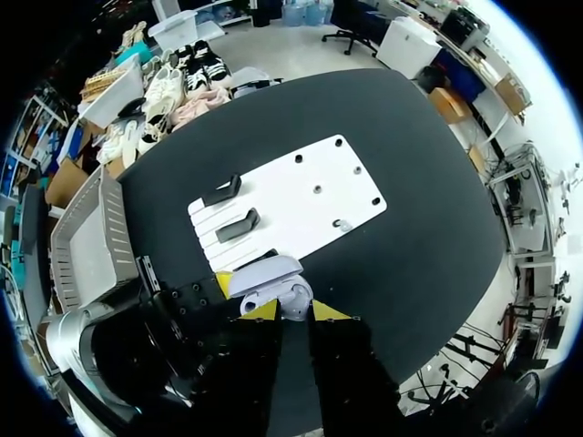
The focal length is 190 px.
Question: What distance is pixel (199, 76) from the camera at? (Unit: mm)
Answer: 540 millimetres

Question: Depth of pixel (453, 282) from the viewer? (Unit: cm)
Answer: 29.9 centimetres

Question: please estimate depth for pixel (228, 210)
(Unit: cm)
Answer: 28.5 centimetres

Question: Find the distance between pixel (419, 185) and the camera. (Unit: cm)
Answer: 32.1 centimetres

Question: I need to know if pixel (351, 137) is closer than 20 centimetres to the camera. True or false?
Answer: false

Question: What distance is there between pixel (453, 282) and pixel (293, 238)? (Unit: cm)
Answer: 35.7 centimetres

